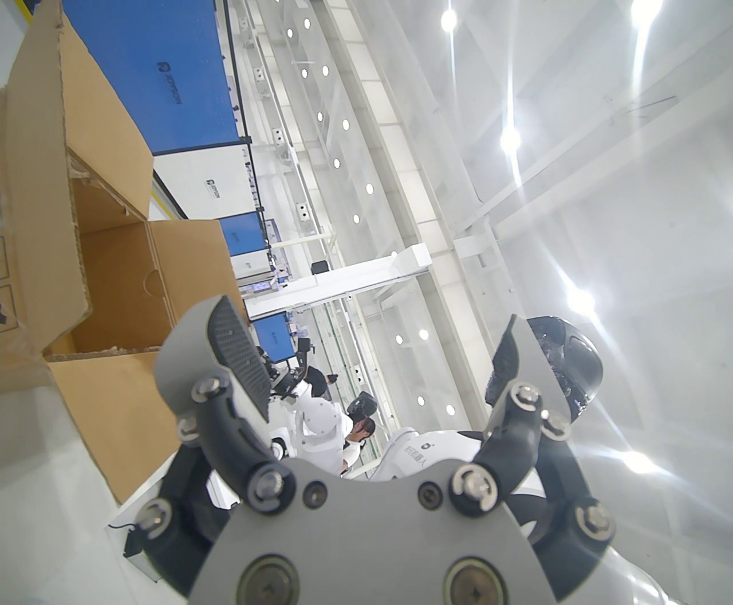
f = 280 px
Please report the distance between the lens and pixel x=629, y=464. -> I'd say 395.0 cm.
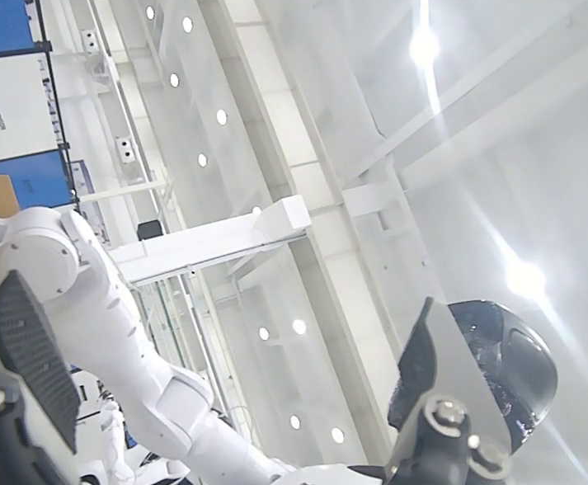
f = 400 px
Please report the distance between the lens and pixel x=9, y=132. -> I'd say 324.5 cm.
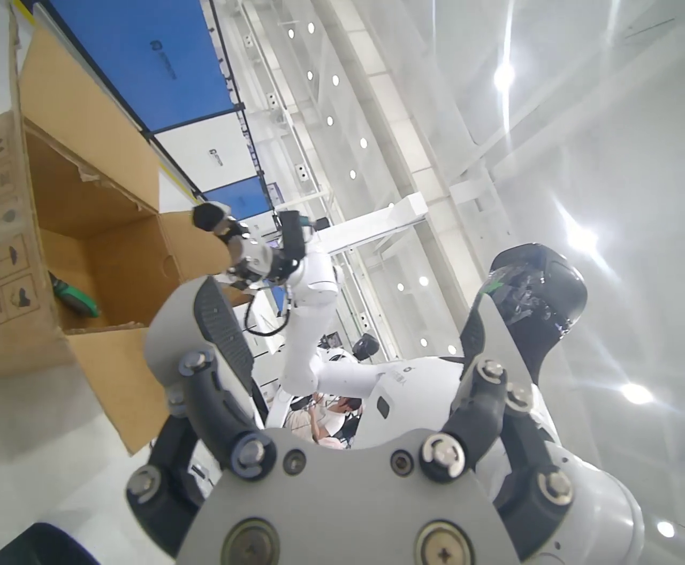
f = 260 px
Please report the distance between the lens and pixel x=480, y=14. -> I'd say 351.1 cm.
